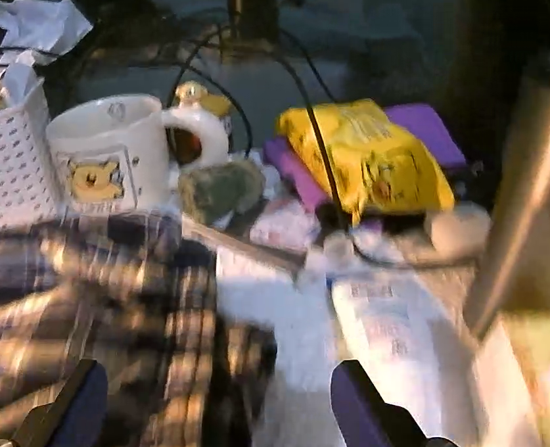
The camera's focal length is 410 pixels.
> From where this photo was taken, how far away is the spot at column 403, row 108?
41.5 cm
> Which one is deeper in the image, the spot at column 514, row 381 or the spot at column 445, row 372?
The spot at column 445, row 372
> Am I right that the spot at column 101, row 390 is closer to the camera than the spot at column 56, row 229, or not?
Yep
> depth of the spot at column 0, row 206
25.6 cm
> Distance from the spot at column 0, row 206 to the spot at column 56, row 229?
11.4 cm
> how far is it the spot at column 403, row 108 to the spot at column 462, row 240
20.0 cm
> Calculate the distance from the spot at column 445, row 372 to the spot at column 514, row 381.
5.6 cm
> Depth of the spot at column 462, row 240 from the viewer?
26.8 cm
